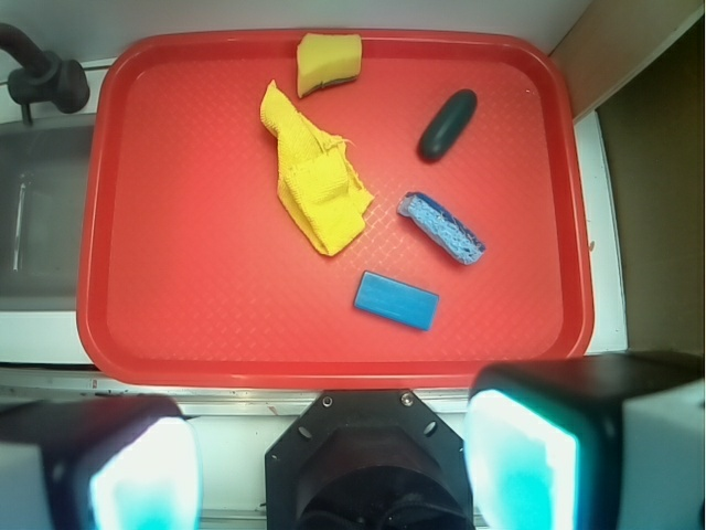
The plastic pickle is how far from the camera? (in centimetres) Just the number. 29.1
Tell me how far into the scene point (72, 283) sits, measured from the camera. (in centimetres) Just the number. 29.3
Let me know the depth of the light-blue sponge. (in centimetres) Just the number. 27.9
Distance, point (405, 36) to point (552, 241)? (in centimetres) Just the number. 21.7
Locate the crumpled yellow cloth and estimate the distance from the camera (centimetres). (317, 188), 27.5 centimetres
